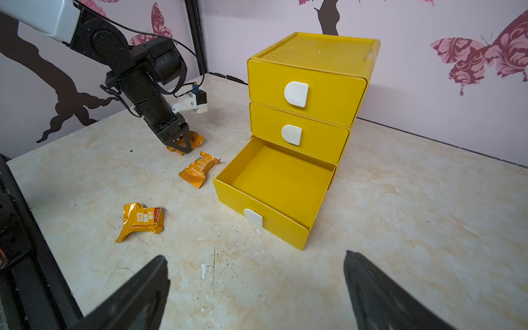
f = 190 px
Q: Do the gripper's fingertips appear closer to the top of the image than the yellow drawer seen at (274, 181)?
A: No.
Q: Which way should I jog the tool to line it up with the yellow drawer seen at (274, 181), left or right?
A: Right.
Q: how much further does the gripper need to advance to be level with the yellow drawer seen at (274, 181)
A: About 28.9 centimeters.
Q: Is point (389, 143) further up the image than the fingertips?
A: Yes.
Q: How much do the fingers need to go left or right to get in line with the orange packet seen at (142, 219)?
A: 21.1 centimeters to the left.
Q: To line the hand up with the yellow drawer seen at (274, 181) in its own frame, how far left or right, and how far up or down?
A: 3.4 centimeters to the right, 14.0 centimeters down.
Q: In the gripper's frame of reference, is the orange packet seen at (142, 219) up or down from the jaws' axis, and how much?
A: 15.2 centimeters down.
